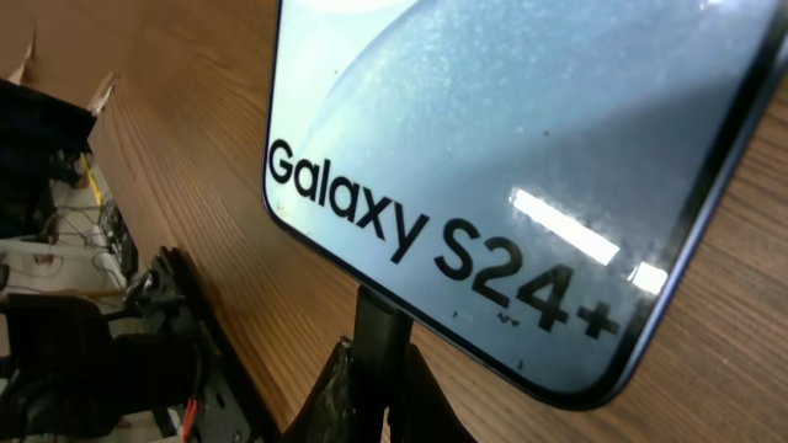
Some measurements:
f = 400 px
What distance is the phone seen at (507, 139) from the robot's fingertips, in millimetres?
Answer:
61
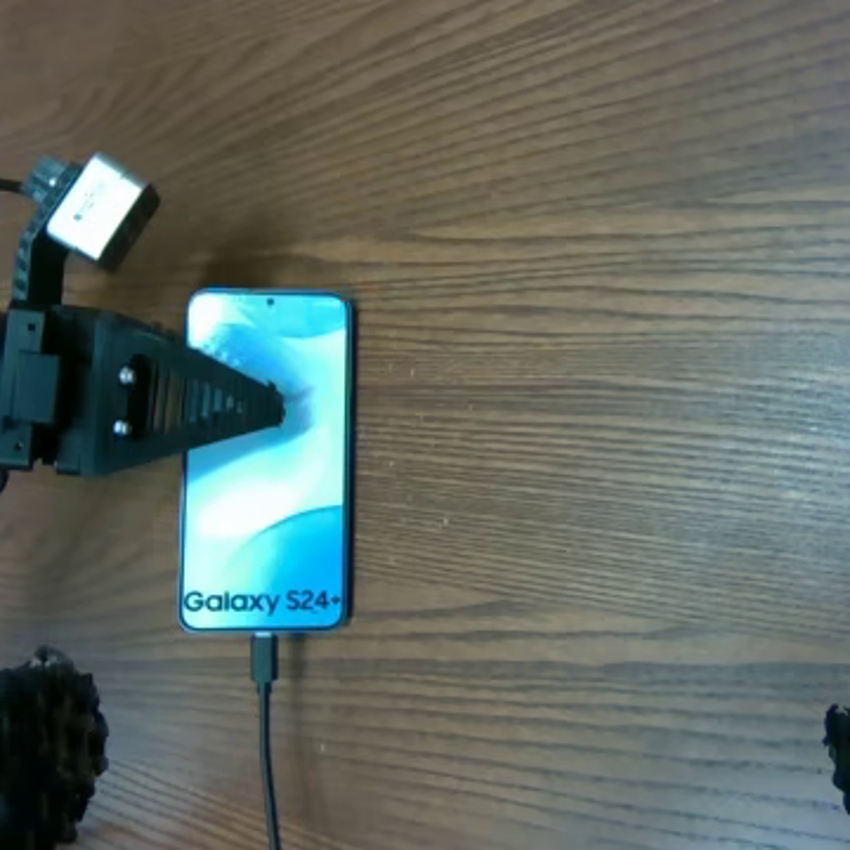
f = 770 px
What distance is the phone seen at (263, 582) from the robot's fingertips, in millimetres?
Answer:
275
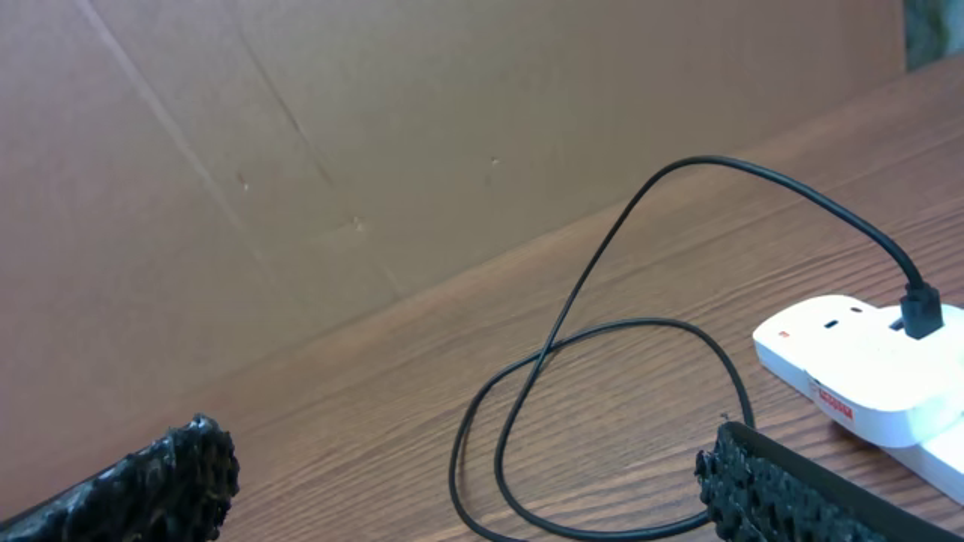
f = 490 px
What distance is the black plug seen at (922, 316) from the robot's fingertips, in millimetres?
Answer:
225
